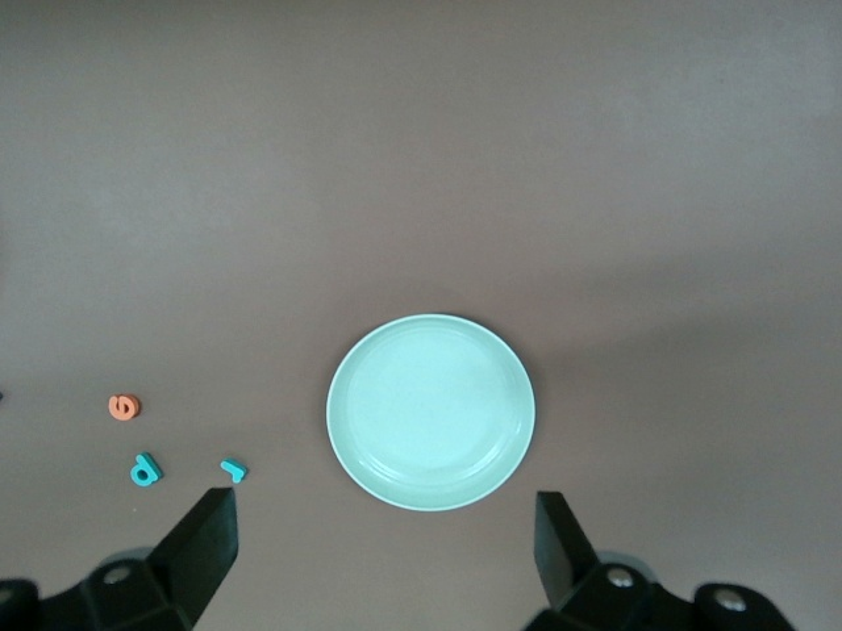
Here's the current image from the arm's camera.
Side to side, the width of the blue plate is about 20 cm.
